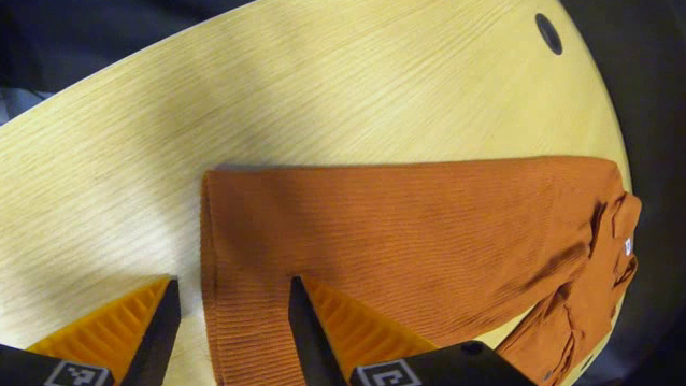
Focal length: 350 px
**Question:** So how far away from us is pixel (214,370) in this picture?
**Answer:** Its depth is about 136 millimetres.

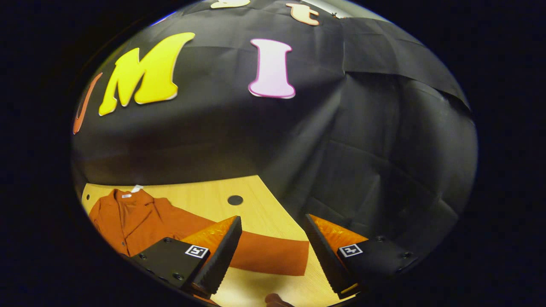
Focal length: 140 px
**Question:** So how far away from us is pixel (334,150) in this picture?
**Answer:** Its depth is about 678 millimetres.

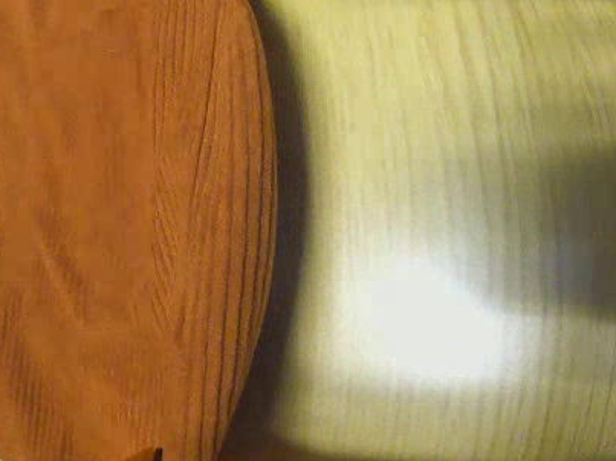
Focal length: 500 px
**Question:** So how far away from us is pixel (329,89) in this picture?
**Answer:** Its depth is about 144 millimetres.

